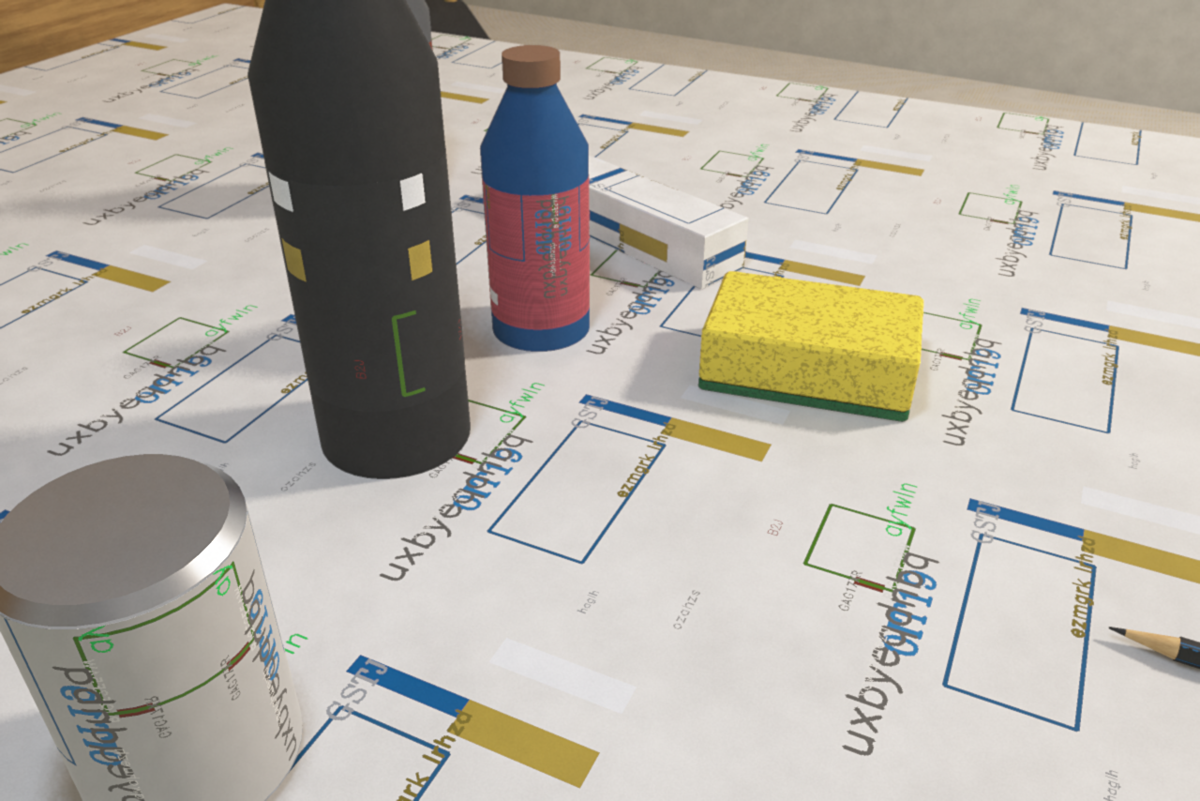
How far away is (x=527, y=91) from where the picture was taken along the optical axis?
0.513 m

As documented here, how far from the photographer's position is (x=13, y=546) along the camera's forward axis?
289 millimetres

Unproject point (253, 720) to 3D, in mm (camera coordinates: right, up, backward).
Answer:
(-110, -102, -322)

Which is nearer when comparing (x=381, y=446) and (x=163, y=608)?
(x=163, y=608)

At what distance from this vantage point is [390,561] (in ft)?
1.446

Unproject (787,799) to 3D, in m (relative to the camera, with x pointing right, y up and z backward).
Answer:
(0.064, -0.136, -0.345)

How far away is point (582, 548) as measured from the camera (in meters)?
0.448

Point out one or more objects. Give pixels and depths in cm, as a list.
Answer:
- bottle (536, 207): 53.1 cm
- box (664, 225): 64.5 cm

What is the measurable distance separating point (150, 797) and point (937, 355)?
0.452 meters

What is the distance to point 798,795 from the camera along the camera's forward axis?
346 mm

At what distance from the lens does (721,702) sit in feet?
1.243

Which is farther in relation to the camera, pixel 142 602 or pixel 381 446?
pixel 381 446

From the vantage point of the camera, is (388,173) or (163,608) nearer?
(163,608)

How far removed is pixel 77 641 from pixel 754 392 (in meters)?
0.356

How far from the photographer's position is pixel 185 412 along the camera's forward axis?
533 millimetres

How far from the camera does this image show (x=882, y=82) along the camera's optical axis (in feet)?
10.326

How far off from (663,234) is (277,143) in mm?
300

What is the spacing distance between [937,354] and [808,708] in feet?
0.900
